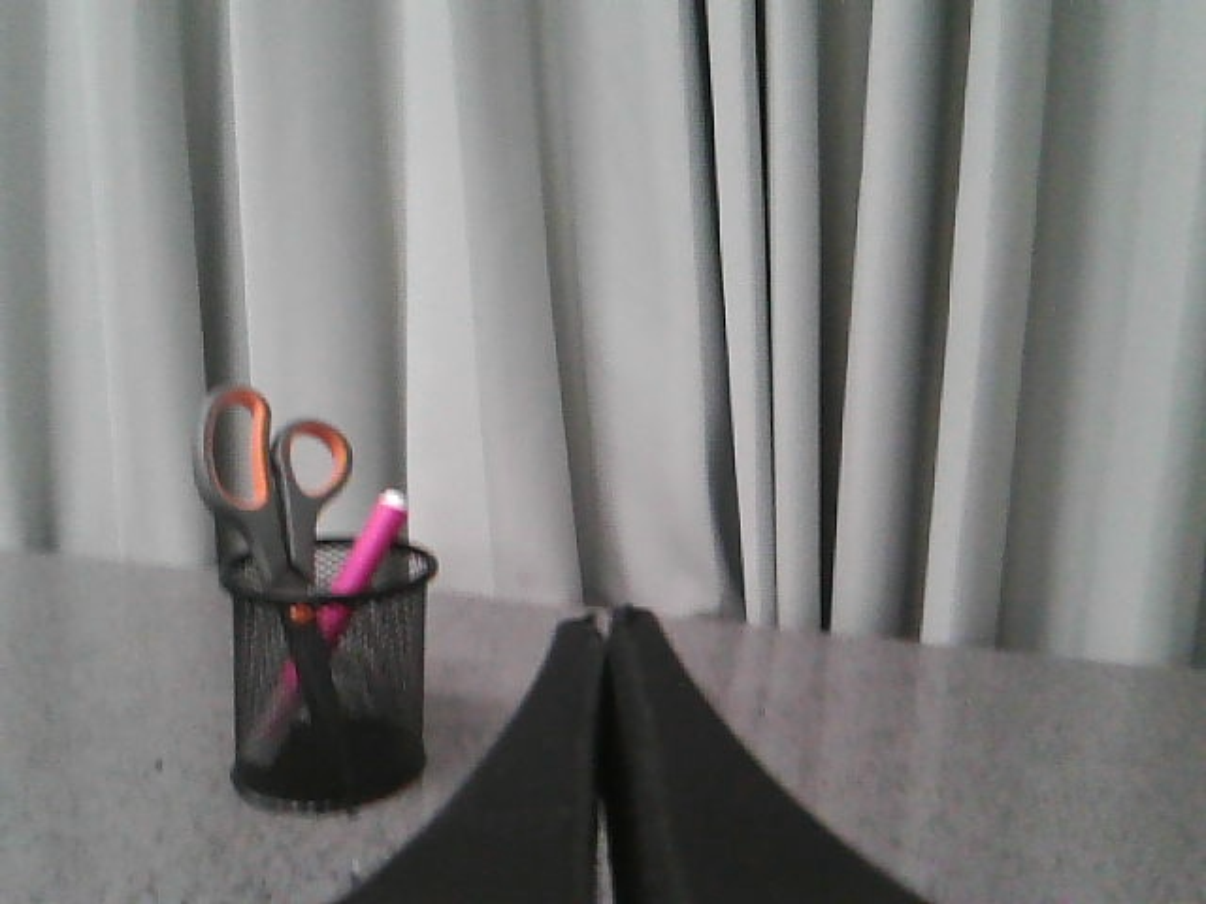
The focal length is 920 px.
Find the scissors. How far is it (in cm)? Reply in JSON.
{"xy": [274, 516], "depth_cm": 42.1}
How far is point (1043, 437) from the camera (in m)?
0.606
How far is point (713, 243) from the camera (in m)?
0.620
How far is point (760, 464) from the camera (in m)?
0.619
